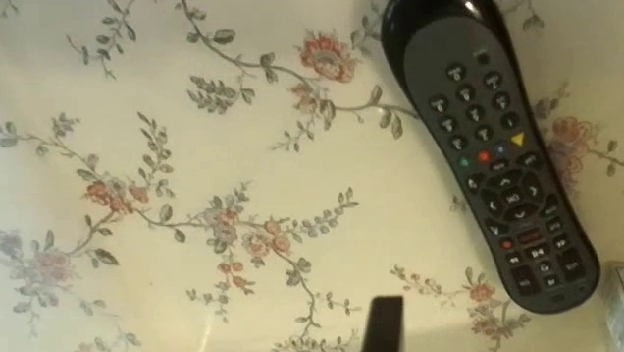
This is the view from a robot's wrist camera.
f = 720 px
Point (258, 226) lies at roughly 16 in from the camera.
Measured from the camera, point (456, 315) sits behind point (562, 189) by 3 in.
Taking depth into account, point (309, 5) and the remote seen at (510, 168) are 5 in apart.
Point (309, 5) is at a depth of 13 in.
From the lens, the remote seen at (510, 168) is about 13 in away.
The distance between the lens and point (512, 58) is 12 in.
